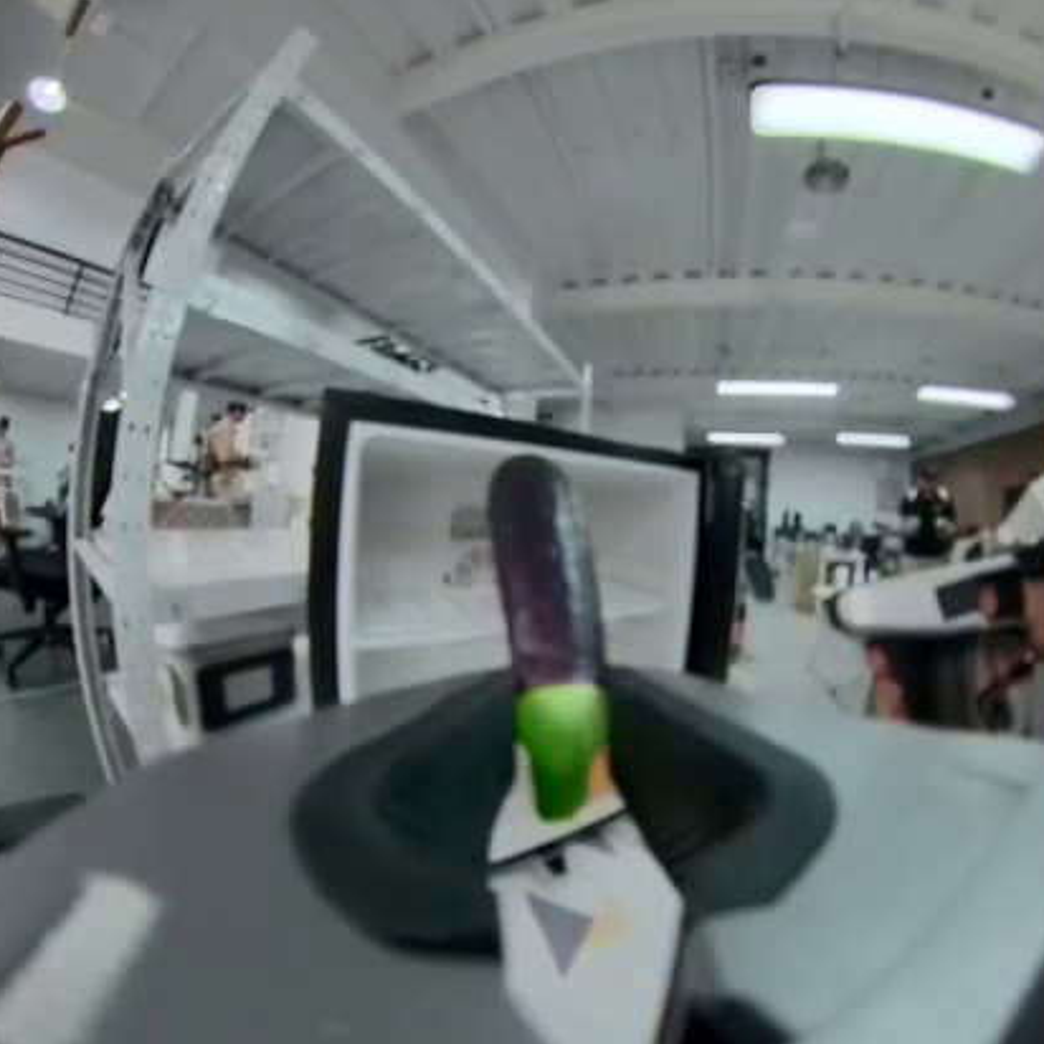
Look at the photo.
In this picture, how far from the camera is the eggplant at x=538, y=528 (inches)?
4.4
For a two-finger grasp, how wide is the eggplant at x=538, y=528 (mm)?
26
